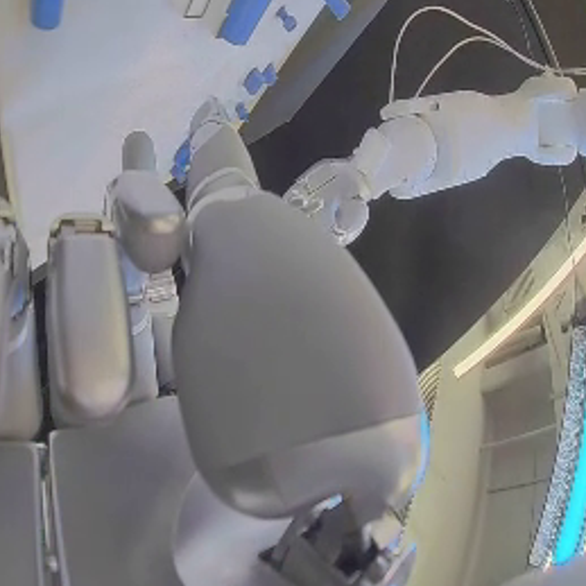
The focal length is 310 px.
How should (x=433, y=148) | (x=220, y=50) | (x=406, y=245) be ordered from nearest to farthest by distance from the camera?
(x=220, y=50), (x=433, y=148), (x=406, y=245)

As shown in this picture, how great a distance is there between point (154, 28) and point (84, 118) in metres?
0.071

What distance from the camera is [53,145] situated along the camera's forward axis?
0.486ft

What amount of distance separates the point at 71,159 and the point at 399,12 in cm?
76.6

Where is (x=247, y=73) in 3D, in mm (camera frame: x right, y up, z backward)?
(-44, 198, -306)

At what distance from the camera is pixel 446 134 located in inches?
14.55

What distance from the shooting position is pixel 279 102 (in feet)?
1.936

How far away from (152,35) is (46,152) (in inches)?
3.91

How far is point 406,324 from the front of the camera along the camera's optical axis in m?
1.254

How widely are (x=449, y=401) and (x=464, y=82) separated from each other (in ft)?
6.851

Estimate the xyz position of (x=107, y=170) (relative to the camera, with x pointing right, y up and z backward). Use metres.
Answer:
(-0.171, 0.088, -0.237)

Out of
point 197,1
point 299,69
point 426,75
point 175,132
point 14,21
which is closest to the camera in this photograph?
point 14,21

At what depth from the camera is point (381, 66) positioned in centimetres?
68.8

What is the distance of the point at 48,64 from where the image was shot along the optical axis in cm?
9.8

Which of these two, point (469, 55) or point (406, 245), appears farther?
point (406, 245)

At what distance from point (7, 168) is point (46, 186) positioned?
0.169ft

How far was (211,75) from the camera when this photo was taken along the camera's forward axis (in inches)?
9.82

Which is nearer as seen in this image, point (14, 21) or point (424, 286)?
point (14, 21)

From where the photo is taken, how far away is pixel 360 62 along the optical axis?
2.288 ft

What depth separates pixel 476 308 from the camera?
1.143 m

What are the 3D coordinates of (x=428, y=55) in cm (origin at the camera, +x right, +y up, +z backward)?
(36.5, 43.5, -63.7)

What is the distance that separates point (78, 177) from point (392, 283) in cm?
113.2

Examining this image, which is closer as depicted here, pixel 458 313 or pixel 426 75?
pixel 426 75
